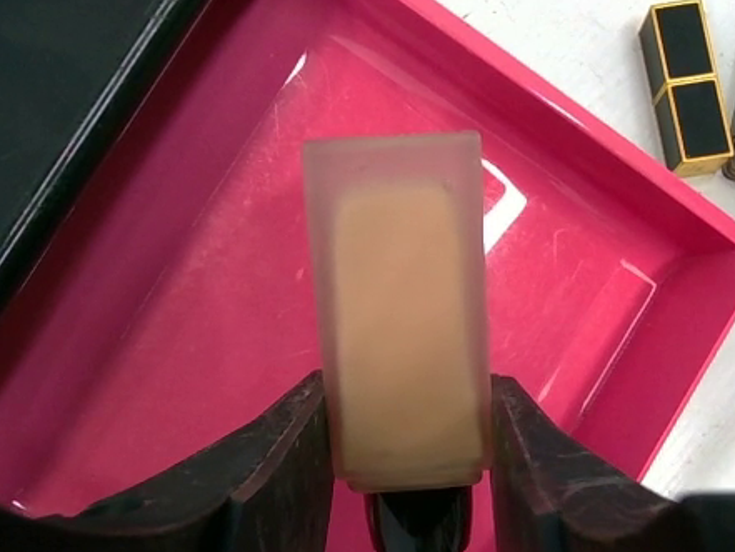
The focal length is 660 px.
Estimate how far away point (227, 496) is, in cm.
7.9
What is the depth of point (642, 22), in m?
0.310
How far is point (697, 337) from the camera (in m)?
0.169
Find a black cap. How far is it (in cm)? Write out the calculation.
Position in the image: (419, 527)
Opposite edges: (374, 546), (465, 546)
Size in the image = 465 - 374 = 91 px
Real size ≈ 2.0 cm
Depth = focal length * real size / size in the image = 660 * 2.0 / 91 = 14.5 cm
